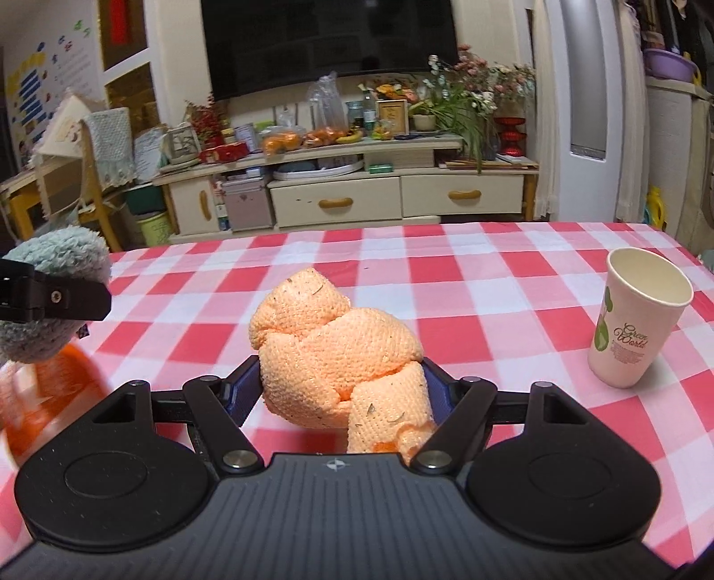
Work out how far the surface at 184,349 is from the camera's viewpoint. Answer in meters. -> I'd estimate 0.273 m.
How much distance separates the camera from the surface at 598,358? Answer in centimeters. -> It's roughly 18.0 cm from the lens.
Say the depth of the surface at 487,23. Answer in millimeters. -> 1054 mm, roughly.
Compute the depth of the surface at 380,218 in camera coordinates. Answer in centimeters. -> Around 130.3 cm.
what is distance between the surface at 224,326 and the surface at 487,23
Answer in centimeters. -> About 161.6 cm, straight-line.
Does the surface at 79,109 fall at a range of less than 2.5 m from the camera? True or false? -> true
